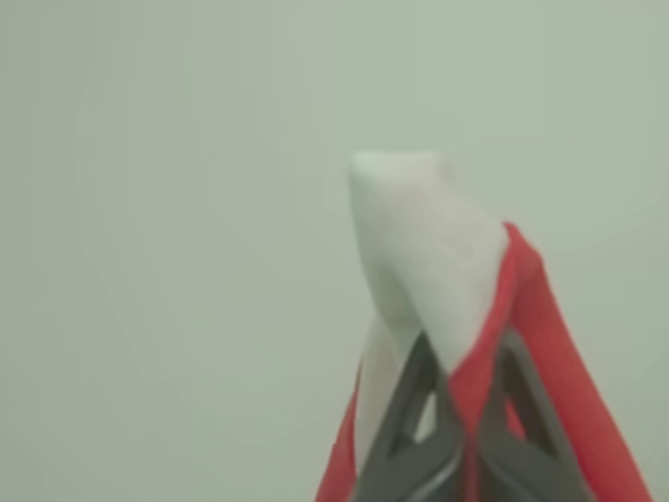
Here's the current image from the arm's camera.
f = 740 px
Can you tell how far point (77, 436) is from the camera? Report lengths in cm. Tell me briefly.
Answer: Looks like 59.8 cm.
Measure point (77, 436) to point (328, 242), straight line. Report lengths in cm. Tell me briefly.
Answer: I get 25.1 cm.
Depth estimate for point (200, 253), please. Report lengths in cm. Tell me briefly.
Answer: About 64.1 cm from the camera.
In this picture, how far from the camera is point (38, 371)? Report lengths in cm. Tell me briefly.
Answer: Somewhere near 59.0 cm.
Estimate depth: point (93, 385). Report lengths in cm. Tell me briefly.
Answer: About 60.4 cm from the camera.
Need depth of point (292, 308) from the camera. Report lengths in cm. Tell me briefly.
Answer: Approximately 67.0 cm.
